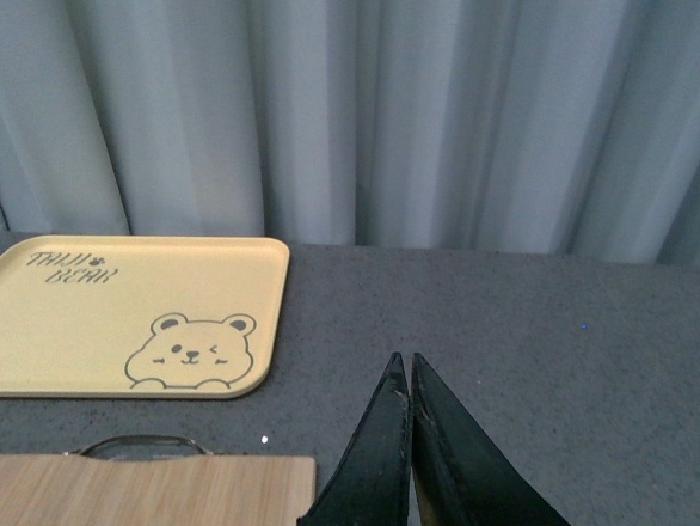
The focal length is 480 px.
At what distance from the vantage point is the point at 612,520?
29.6 cm

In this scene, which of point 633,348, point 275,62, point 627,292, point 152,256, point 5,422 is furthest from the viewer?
point 152,256

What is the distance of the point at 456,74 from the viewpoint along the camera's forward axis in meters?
0.458

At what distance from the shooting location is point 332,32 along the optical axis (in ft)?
1.426

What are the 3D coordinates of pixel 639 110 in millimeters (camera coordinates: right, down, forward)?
(304, -160, 490)

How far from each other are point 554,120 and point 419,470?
0.477 m

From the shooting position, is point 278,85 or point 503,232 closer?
point 278,85

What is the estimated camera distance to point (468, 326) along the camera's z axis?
1.486 feet

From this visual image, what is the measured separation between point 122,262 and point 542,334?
17.84 inches

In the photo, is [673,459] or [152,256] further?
[152,256]

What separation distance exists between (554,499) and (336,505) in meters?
0.307

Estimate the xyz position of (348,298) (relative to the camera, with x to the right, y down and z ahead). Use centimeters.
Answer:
(-0.2, 3.6, 49.2)

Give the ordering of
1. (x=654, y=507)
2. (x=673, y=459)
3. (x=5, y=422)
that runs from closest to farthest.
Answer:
1. (x=654, y=507)
2. (x=673, y=459)
3. (x=5, y=422)

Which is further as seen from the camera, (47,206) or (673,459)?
(47,206)

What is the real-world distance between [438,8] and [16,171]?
476 mm

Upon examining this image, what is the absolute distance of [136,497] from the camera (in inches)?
11.61

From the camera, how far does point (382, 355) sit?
1.379 feet

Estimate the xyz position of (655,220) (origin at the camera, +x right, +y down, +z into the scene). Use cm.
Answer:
(34.5, -4.8, 52.9)

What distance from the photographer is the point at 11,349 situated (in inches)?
16.44

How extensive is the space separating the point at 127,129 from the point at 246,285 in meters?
0.207

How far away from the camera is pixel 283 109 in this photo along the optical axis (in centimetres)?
48.9

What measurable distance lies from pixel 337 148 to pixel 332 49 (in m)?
0.099

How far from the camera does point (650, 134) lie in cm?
49.4
